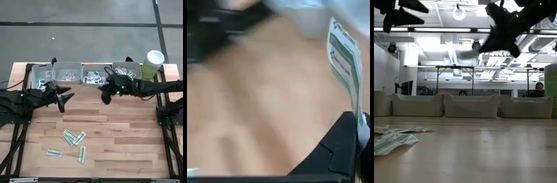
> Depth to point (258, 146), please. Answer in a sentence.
The camera is 0.376 metres from point (258, 146).
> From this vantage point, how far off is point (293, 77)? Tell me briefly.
Close to 0.426 metres.
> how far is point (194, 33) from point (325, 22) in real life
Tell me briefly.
Best guess: 0.275 metres.
